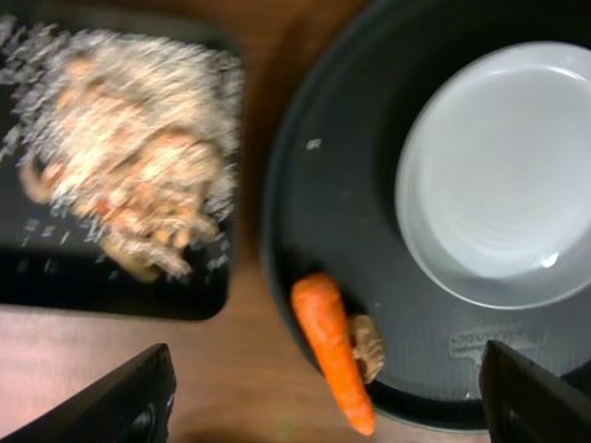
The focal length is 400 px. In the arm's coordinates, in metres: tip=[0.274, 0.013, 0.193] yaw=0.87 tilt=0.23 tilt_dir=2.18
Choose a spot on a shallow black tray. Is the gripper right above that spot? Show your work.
Shallow black tray: at (19, 259)
Spot straight below the gripper: (312, 204)
Offset right in the image ~ -0.211 m
Offset up in the image ~ -0.040 m
Image right, in the arm's axes = (cos(yaw), sin(yaw)) = (cos(0.87), sin(0.87)) = (0.645, 0.764)
Image up, in the arm's axes = (-sin(yaw), cos(yaw)) = (-0.764, 0.645)
Move = offset right * image right + offset up * image up = -0.211 * (0.645, 0.764) + (-0.040) * (-0.764, 0.645) = (-0.106, -0.187) m
New position = tip + move = (0.274, 0.013) + (-0.106, -0.187) = (0.168, -0.174) m
Distance to move = sqrt((-0.106)**2 + (-0.187)**2) = 0.215 m
Lined up (within 0.02 m)? 0.215 >= 0.02, so no
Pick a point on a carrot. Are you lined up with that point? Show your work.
Carrot: at (318, 303)
Spot straight below the gripper: (312, 204)
Offset right in the image ~ 0.003 m
Offset up in the image ~ -0.063 m
Image right, in the arm's axes = (cos(yaw), sin(yaw)) = (cos(0.87), sin(0.87)) = (0.645, 0.764)
Image up, in the arm's axes = (-sin(yaw), cos(yaw)) = (-0.764, 0.645)
Move = offset right * image right + offset up * image up = 0.003 * (0.645, 0.764) + (-0.063) * (-0.764, 0.645) = (0.050, -0.038) m
New position = tip + move = (0.274, 0.013) + (0.050, -0.038) = (0.324, -0.025) m
Distance to move = sqrt(0.050**2 + (-0.038)**2) = 0.063 m
Lined up (within 0.02 m)? 0.063 >= 0.02, so no
